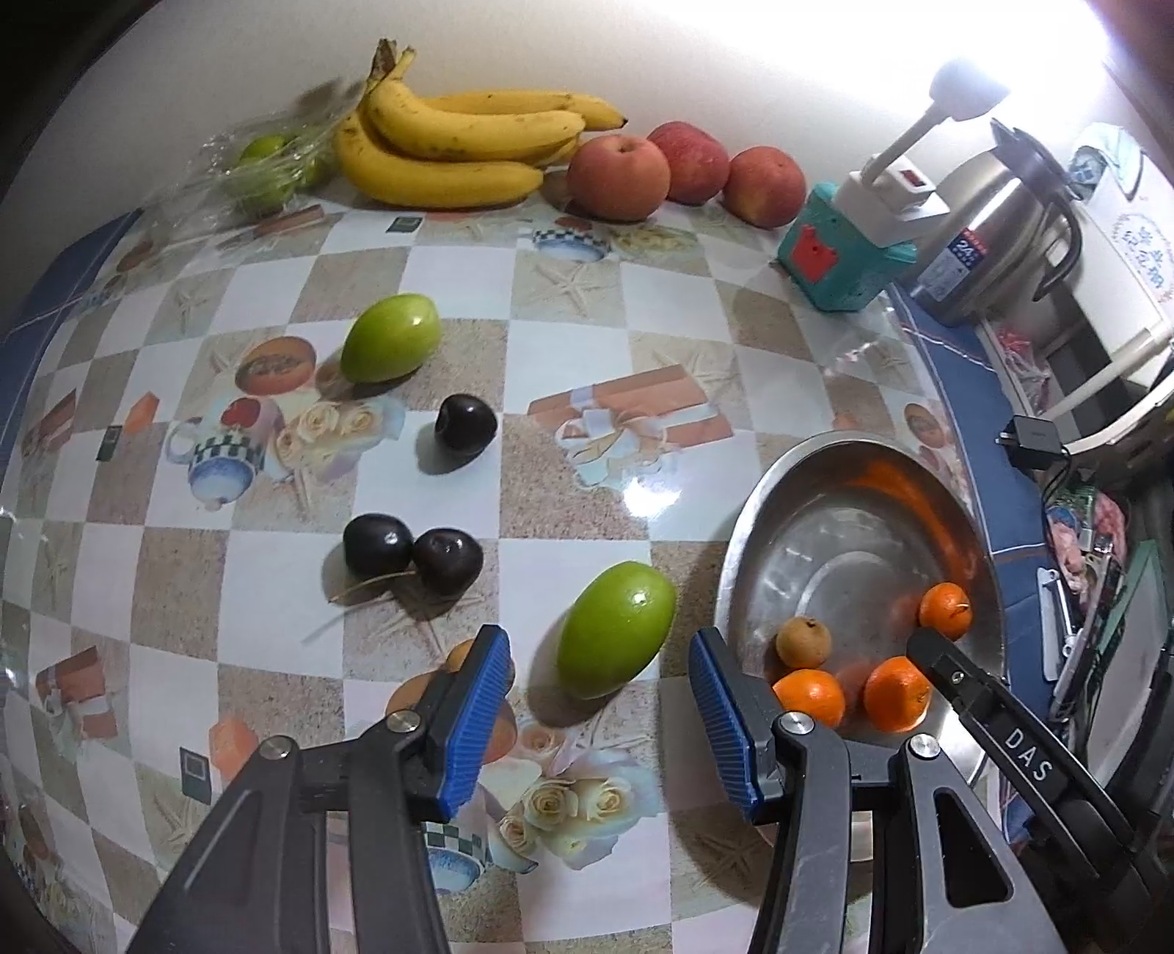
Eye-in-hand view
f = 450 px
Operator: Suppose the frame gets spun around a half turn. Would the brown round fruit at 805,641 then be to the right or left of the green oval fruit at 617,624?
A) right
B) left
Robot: B) left
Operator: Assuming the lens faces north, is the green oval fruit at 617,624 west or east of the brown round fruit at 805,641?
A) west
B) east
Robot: A) west
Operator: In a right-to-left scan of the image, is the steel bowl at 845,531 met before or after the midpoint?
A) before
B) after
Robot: A) before
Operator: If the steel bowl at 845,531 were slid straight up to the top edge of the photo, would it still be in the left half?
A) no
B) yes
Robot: A) no
